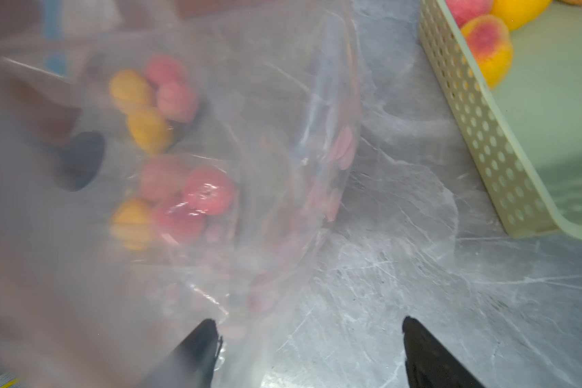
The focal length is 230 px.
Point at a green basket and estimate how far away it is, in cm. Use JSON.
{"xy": [554, 130], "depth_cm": 23.2}
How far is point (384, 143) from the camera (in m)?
0.285
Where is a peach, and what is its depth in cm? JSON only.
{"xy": [486, 31], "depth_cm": 22.0}
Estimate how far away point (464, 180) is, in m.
0.247
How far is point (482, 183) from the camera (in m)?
0.241
